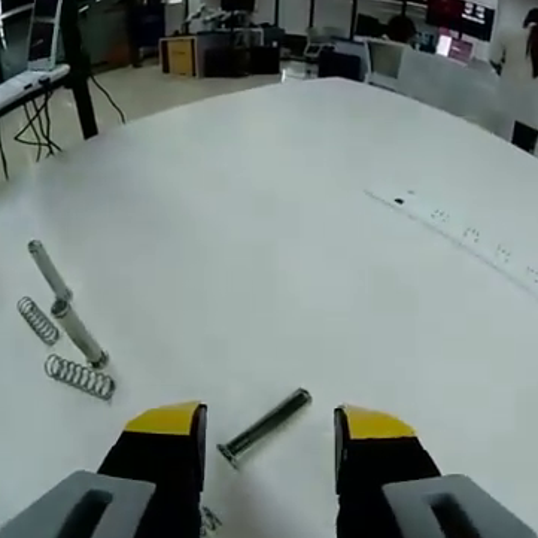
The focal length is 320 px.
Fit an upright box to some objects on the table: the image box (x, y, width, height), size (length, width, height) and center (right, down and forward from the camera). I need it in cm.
- metal bolt: [51, 300, 58, 70], [1.5, 1.0, 5.8], [-11.1, 4.3, 16.3] cm

